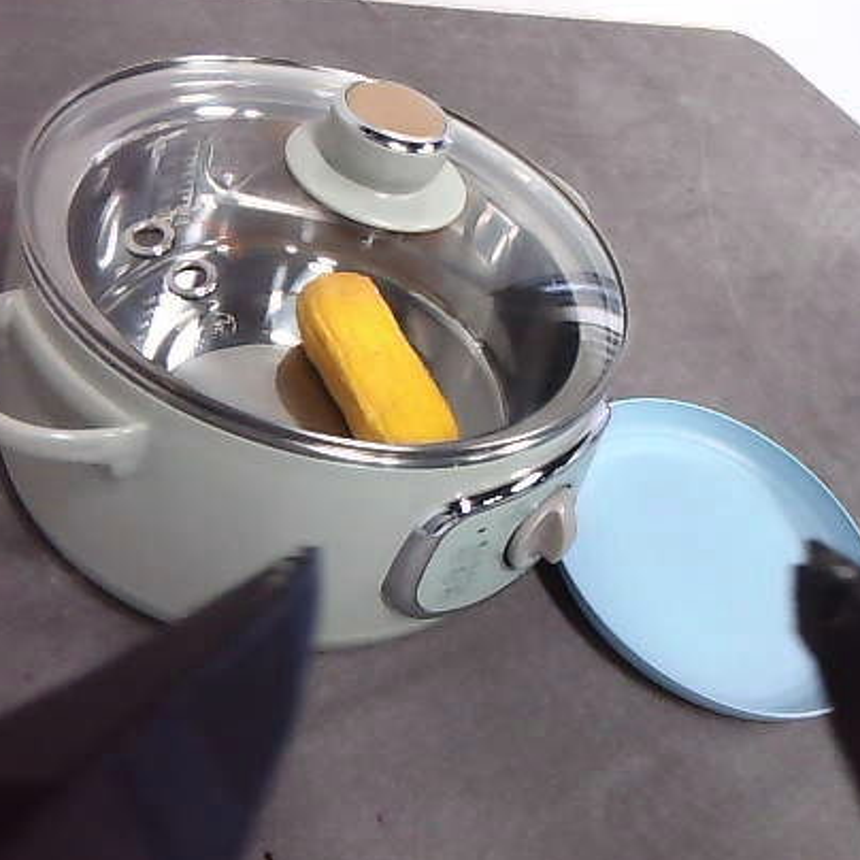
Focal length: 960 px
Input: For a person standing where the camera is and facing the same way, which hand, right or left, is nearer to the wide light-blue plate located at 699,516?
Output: right
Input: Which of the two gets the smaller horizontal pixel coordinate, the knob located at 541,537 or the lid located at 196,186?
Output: the lid
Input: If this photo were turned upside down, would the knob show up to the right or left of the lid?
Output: left
